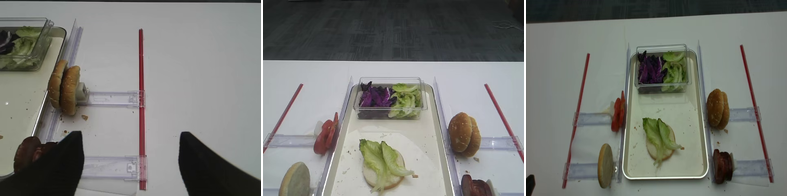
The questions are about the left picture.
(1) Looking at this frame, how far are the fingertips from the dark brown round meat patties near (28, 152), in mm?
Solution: 214mm, roughly.
